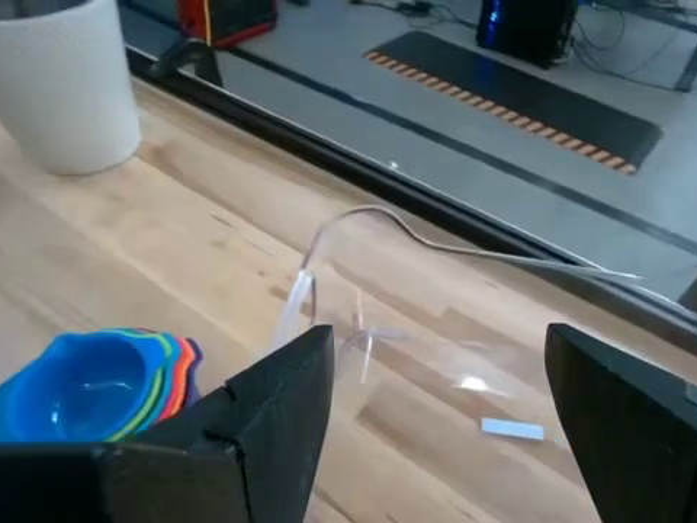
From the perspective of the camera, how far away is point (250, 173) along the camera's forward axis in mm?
460

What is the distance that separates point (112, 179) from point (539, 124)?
6.793 ft

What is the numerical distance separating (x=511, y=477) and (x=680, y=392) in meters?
0.235

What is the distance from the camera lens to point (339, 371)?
31.9cm

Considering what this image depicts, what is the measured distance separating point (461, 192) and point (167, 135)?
56.76 inches

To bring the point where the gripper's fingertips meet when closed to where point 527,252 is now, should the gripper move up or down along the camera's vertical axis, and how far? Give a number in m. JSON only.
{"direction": "up", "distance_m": 0.026}

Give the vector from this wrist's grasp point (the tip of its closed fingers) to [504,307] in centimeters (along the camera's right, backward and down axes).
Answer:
(9.8, -24.6, 1.7)

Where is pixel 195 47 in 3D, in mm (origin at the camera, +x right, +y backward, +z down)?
(-174, -562, -246)

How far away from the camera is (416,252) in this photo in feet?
1.288

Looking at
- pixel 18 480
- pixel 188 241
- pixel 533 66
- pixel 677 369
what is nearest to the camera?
pixel 18 480

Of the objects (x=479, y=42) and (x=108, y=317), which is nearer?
(x=108, y=317)

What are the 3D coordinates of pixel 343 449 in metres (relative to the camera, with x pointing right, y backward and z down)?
(-0.002, -0.284, 0.113)

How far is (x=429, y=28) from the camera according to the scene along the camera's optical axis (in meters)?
2.785

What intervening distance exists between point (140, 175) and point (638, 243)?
1685mm

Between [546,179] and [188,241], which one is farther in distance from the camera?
[546,179]

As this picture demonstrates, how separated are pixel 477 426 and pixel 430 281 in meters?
0.121

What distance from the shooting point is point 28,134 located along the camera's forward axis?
0.421 m

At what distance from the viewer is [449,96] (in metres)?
2.261

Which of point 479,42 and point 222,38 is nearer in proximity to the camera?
point 222,38

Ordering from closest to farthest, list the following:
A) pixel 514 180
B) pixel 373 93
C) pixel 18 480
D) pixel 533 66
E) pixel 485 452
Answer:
pixel 18 480 → pixel 485 452 → pixel 514 180 → pixel 373 93 → pixel 533 66

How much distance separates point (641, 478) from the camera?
2.63 inches

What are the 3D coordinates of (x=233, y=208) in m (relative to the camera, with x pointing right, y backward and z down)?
(-0.099, -0.427, -0.046)

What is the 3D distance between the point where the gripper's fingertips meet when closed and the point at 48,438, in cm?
21.8

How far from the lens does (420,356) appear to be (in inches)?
12.83

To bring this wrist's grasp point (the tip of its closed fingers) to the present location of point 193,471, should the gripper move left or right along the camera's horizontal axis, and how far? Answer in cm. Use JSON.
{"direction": "left", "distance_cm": 3.8}

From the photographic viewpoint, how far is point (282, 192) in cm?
44.3

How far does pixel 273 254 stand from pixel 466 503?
230 millimetres
